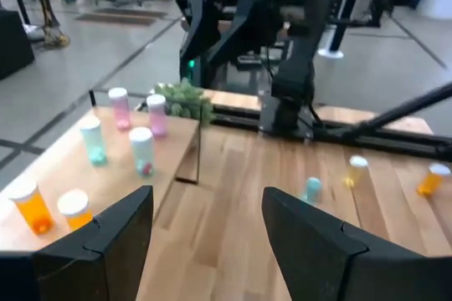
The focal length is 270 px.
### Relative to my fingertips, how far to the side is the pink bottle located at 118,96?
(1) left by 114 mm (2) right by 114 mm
1

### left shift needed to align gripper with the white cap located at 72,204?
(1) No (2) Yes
2

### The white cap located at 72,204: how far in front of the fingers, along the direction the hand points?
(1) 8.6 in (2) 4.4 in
2

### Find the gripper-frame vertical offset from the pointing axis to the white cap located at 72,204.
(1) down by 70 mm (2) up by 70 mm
1

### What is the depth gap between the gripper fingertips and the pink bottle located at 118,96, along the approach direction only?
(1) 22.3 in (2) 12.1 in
2

